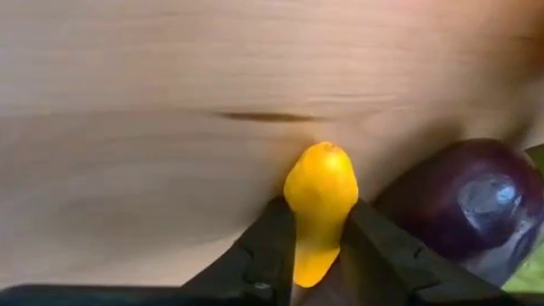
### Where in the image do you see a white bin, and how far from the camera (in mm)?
I don't see any white bin in this image.

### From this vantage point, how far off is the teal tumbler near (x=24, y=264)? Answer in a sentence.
I can't spot any teal tumbler.

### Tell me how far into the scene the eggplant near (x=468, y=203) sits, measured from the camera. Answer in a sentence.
Along the camera's viewing axis, the eggplant near (x=468, y=203) is 103 millimetres out.

